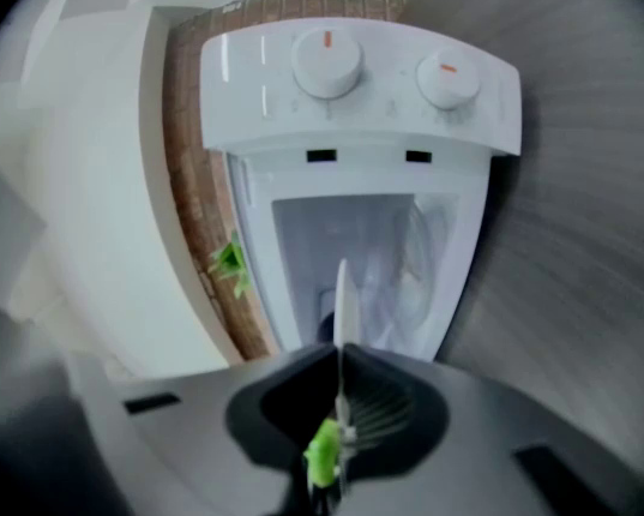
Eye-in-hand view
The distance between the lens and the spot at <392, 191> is 14cm.
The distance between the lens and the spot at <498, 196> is 13cm.
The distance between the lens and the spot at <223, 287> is 66cm.
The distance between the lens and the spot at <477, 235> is 15cm.
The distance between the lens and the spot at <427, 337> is 22cm.
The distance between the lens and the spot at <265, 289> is 18cm.
